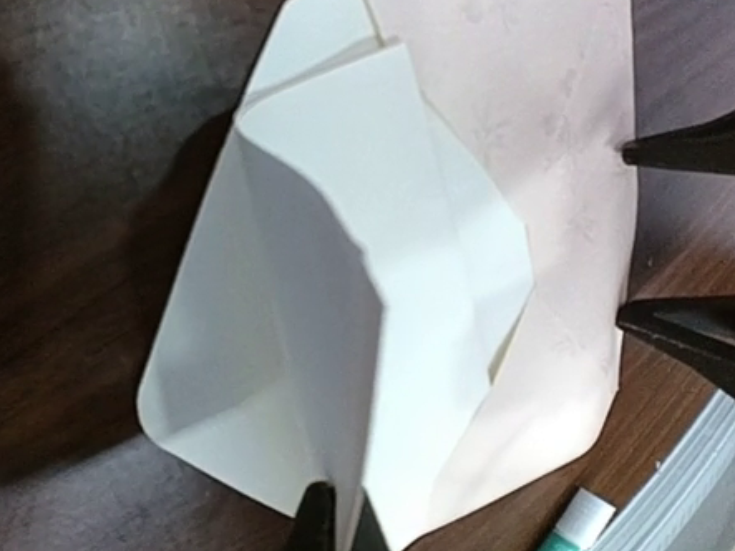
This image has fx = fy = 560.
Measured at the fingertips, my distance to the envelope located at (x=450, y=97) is 0.09 m.
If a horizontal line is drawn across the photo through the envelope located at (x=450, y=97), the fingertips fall below it.
